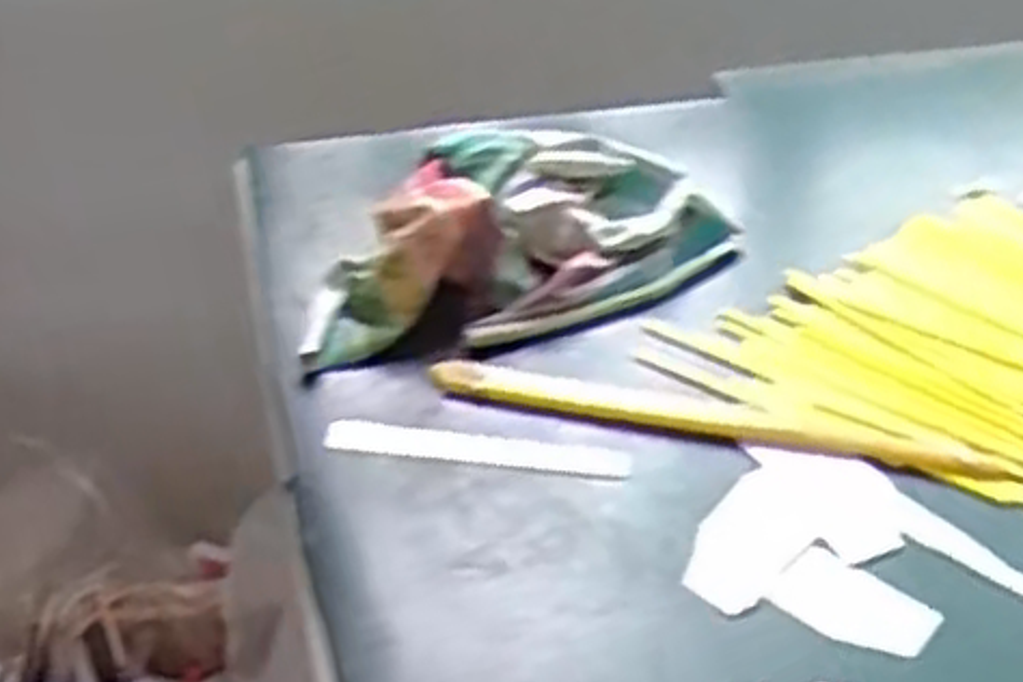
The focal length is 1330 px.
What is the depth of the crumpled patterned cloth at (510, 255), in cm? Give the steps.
Edges: (310, 302), (739, 233)
Physical size ≈ 18.8 cm
Size in pixels = √((739 − 310)² + (302 − 233)²) = 435 px
Depth = focal length × physical size / size in pixels = 1330 × 18.8 / 435 = 57.5 cm
